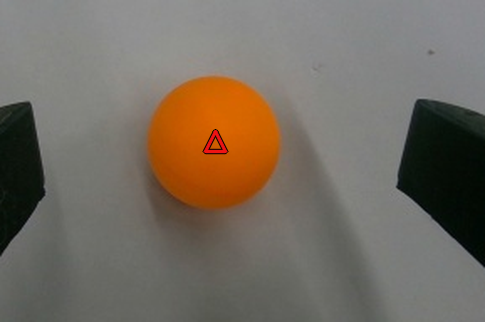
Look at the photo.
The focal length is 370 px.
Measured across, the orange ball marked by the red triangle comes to 4 cm.
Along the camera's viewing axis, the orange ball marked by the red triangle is 10 cm out.
